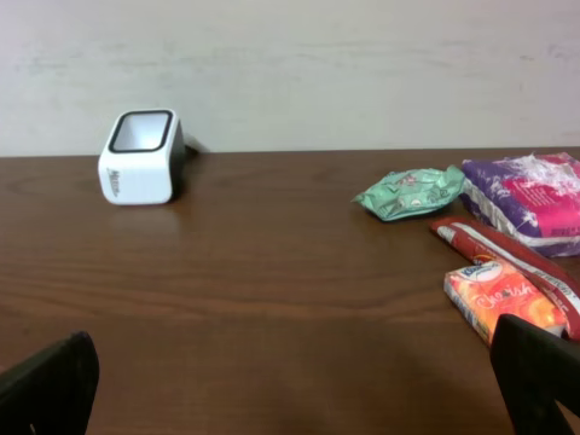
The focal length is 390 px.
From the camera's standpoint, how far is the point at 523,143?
1.928 feet

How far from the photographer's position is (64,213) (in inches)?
18.86

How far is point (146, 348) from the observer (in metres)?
0.303

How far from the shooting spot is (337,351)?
0.296 m

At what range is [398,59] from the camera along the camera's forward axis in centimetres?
53.3

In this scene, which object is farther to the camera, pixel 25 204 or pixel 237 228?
pixel 25 204

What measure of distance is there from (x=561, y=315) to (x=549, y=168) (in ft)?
0.607

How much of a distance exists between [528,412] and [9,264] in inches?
18.32

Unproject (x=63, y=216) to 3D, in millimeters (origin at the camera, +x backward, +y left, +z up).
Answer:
(-474, 278, 1)

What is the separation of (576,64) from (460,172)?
0.900 ft

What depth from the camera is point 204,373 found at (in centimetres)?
28.2

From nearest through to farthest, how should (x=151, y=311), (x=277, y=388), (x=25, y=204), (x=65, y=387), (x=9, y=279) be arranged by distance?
(x=65, y=387), (x=277, y=388), (x=151, y=311), (x=9, y=279), (x=25, y=204)

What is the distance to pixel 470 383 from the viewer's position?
268 millimetres

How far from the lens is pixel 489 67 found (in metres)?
0.533

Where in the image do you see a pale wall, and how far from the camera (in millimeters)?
(288,61), 539 millimeters

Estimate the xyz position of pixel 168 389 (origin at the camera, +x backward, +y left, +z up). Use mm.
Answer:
(-273, 85, -121)

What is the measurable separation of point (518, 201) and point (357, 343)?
20.3cm

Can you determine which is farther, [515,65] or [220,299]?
[515,65]
